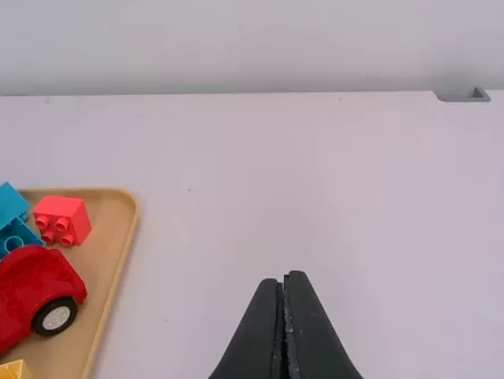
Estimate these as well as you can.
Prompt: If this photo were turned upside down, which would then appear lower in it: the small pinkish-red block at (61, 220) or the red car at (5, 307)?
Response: The small pinkish-red block

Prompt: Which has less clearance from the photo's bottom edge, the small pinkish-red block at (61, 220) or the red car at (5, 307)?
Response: The red car

